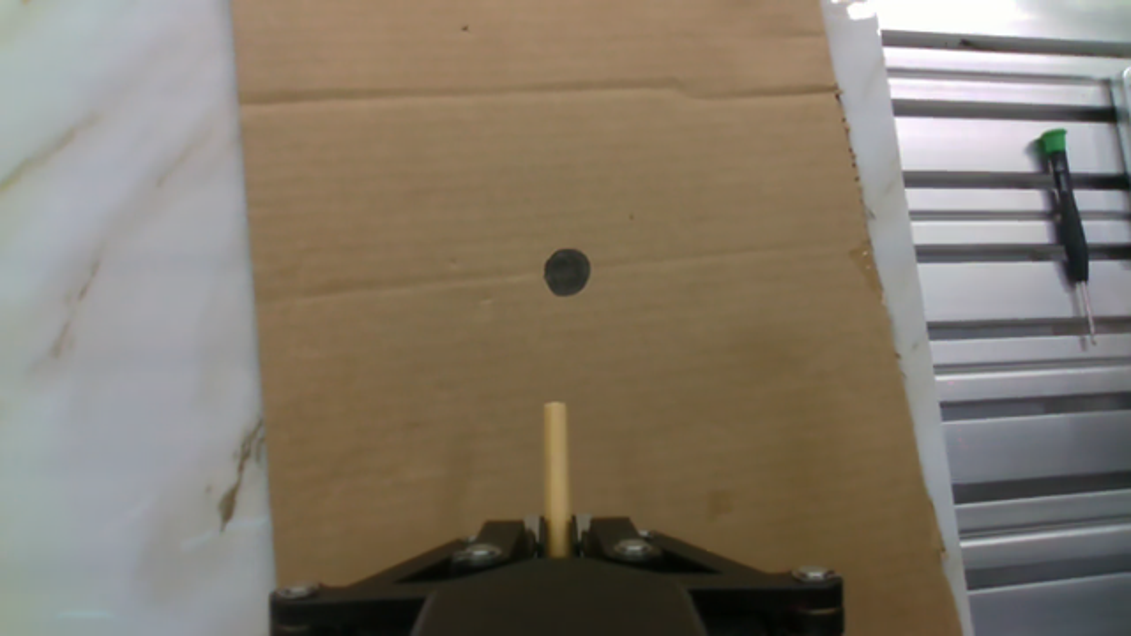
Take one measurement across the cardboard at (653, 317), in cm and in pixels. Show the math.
True size: about 28.8 cm
Edge pixels: (258, 317), (886, 317)
Size in the image = 886 - 258 = 628 px
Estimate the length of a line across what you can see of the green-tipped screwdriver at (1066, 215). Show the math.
True size: about 11.4 cm
Edge pixels: (1050, 132), (1093, 343)
Size in the image = sqrt((1093 - 1050)^2 + (343 - 132)^2) = 215 px
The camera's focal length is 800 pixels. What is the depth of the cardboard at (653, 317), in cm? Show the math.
Depth = focal length * true size / size in the image = 800 * 28.8 / 628 = 36.7 cm
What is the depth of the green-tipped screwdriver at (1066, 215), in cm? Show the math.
Depth = focal length * true size / size in the image = 800 * 11.4 / 215 = 42.4 cm
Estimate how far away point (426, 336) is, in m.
0.342
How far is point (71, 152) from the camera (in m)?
0.334
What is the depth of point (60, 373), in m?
0.317
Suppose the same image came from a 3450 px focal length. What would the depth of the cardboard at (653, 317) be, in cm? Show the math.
Depth = focal length * true size / size in the image = 3450 * 28.8 / 628 = 158.2 cm
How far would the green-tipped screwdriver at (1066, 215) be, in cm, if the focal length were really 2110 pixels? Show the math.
Depth = focal length * true size / size in the image = 2110 * 11.4 / 215 = 111.9 cm
